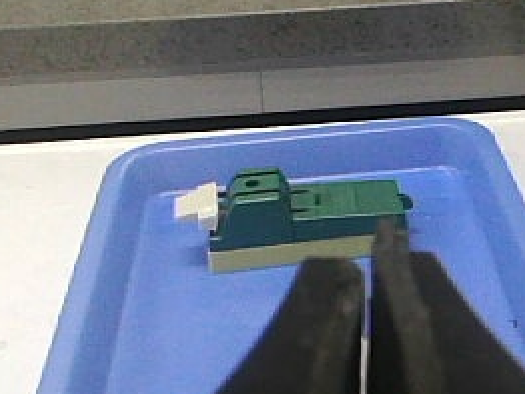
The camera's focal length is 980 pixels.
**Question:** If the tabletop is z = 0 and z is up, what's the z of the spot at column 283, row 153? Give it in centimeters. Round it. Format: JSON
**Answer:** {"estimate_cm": 2}

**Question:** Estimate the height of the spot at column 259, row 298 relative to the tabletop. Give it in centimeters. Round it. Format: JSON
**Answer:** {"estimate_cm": 0}

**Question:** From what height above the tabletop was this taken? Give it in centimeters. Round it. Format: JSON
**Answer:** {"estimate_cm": 35}

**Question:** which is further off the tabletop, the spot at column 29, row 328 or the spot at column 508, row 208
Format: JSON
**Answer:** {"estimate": "spot at column 508, row 208"}

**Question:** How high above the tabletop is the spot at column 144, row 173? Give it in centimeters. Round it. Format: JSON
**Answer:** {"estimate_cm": 2}

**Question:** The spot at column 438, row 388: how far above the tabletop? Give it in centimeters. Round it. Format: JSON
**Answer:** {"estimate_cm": 29}

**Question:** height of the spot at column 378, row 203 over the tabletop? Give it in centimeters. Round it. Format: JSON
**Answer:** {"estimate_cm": 3}

